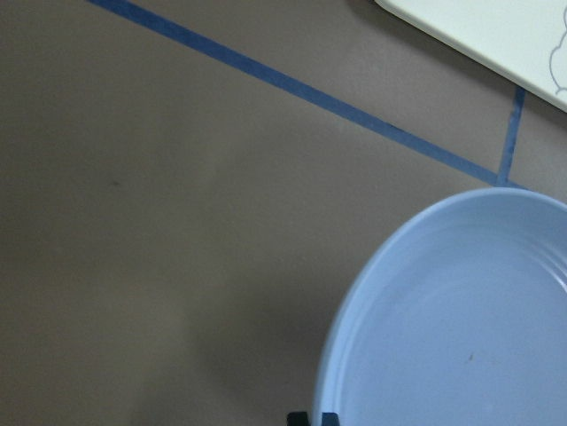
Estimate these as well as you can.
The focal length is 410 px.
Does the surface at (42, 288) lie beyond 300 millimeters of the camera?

No

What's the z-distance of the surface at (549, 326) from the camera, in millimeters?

It's about 205 millimeters away.

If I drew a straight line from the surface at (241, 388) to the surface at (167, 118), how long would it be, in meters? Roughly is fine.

It's about 0.16 meters.

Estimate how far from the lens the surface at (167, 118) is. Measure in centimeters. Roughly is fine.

23 centimeters, roughly.

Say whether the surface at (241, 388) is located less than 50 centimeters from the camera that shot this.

Yes

